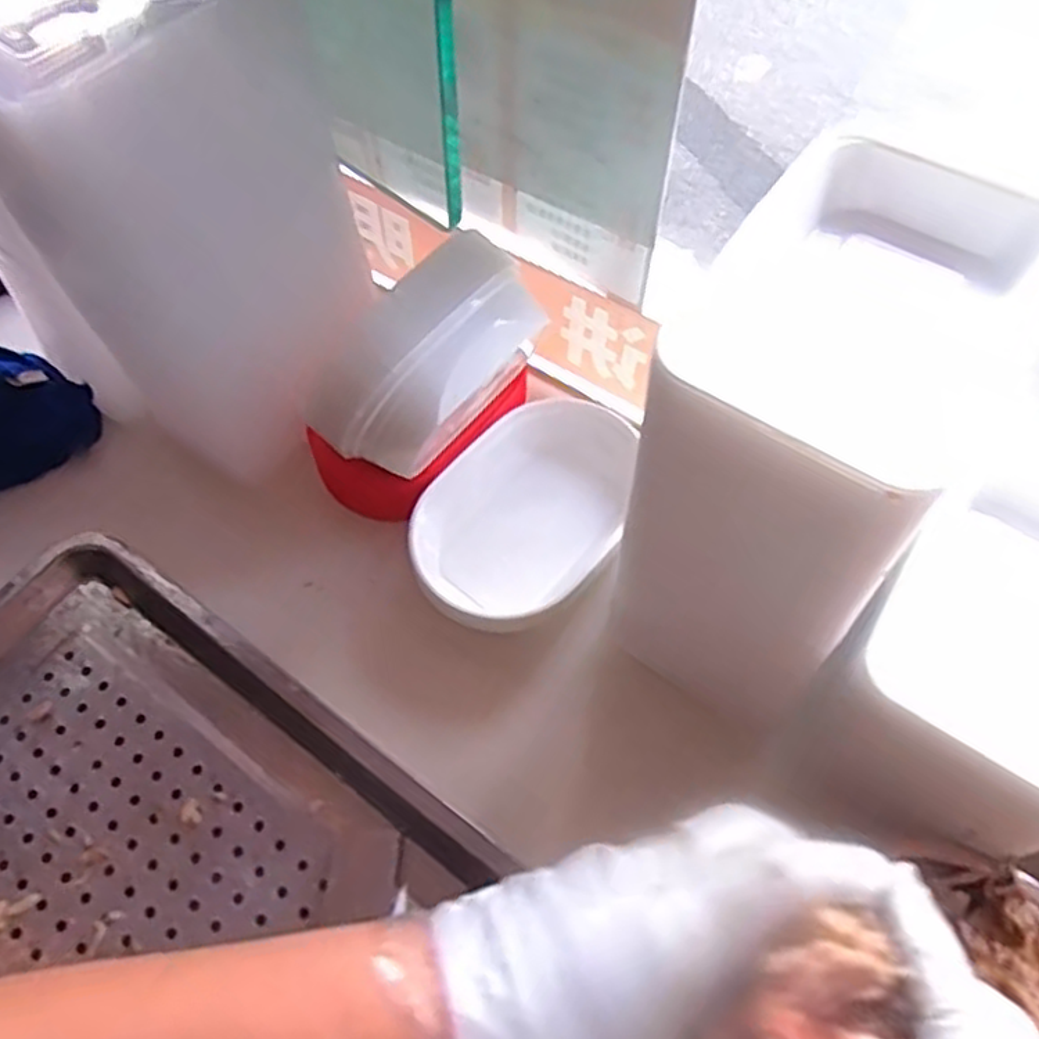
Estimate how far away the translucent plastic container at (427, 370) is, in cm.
57.3
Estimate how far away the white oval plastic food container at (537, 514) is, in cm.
60.7
